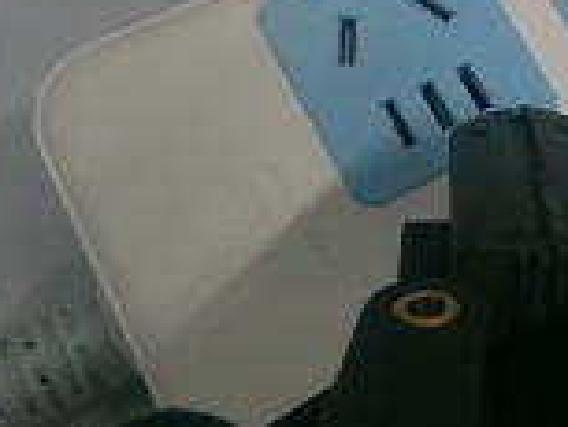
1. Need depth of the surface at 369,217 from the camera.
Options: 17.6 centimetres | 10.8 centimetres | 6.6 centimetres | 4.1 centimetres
10.8 centimetres
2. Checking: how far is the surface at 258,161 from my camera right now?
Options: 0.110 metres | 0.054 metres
0.110 metres
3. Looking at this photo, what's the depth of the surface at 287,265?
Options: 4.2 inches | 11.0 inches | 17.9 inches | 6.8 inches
4.2 inches
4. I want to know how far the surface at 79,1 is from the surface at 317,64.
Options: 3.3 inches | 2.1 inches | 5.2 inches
2.1 inches
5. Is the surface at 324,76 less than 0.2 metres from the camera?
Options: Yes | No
Yes
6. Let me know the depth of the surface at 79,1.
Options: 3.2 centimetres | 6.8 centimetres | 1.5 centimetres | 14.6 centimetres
14.6 centimetres
